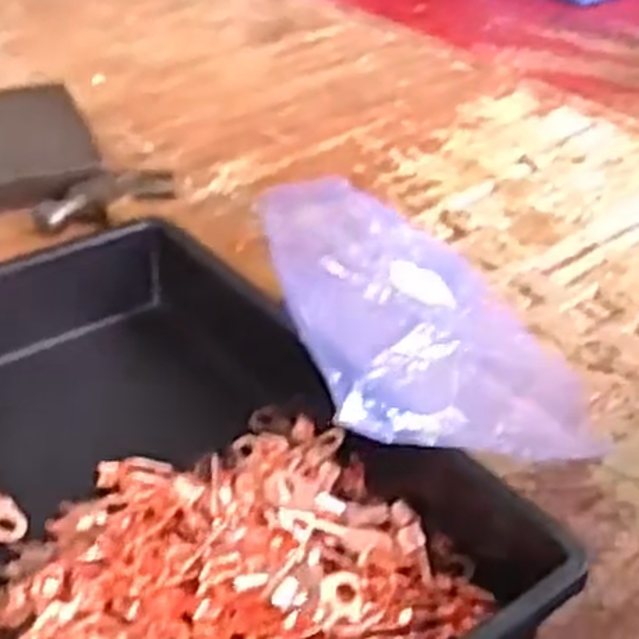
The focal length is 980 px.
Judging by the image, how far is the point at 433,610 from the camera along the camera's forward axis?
43.8cm

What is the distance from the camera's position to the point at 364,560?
0.46m

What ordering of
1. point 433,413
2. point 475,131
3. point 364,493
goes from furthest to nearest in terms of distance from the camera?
point 475,131, point 364,493, point 433,413

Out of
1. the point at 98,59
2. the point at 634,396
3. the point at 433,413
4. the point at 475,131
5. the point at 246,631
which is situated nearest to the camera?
the point at 246,631

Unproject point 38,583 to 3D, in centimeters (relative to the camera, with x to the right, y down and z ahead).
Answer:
(-12.7, 12.0, 44.2)

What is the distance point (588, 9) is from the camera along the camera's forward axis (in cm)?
125.0

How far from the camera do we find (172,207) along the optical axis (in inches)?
29.97

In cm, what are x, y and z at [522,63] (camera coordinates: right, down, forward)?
(21.7, -27.0, 106.5)

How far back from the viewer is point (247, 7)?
1145 mm

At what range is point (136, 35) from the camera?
3.503 ft

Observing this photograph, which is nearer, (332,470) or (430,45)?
(332,470)

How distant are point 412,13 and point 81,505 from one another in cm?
89.4

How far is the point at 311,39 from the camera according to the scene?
1079mm

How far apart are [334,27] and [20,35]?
0.33 metres

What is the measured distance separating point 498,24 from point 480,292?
0.67m

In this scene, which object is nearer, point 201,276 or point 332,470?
point 332,470

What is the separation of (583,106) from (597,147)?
0.08 m

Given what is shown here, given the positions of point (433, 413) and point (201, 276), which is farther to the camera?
point (201, 276)

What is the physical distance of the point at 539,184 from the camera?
0.83m

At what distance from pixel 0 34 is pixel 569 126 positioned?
581mm

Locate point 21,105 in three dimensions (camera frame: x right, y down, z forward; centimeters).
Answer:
(-22.9, -16.4, 79.3)

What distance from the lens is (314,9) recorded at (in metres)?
1.15

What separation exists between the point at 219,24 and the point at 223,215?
411 millimetres
